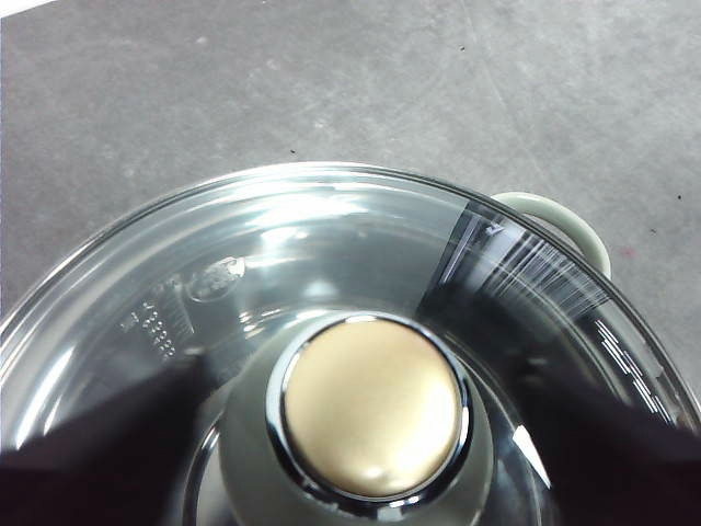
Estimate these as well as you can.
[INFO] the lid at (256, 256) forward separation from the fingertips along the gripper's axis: 8 cm.
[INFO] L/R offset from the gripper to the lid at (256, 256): 4 cm to the left.
